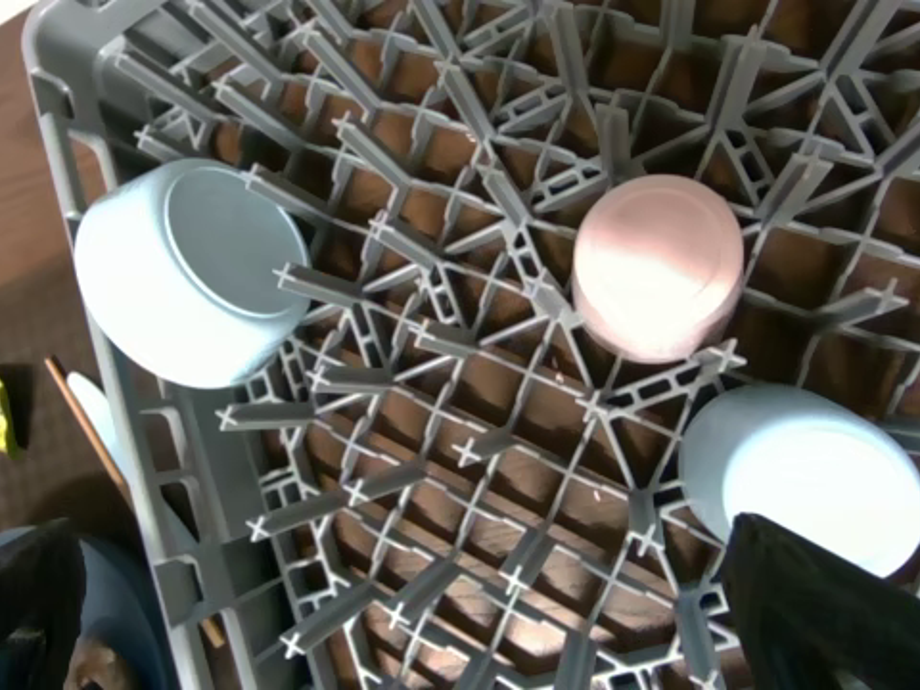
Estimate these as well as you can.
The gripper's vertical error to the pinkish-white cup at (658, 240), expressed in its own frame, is 1.3 cm up.
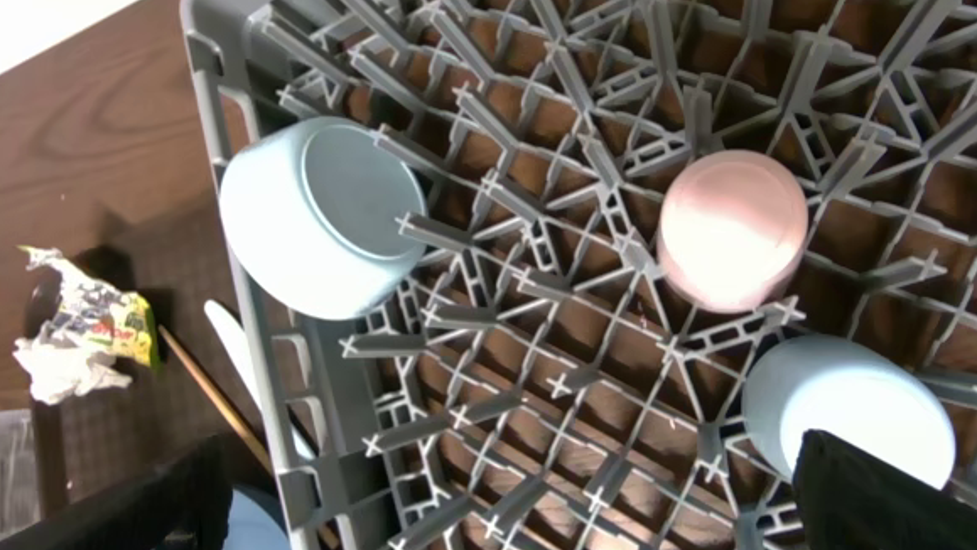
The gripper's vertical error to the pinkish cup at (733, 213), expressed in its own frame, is 0.3 cm up.
